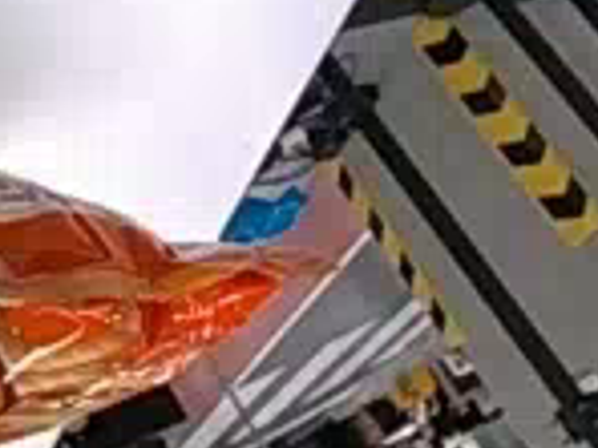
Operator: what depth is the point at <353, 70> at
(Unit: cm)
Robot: 266.1 cm
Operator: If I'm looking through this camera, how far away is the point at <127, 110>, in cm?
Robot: 56.3 cm
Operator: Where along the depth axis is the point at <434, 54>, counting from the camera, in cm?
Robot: 263.9 cm
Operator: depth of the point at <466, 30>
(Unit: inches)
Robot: 104.4 in
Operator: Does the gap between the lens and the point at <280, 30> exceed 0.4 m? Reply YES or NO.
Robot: YES
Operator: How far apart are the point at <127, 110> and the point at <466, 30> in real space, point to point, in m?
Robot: 2.229 m
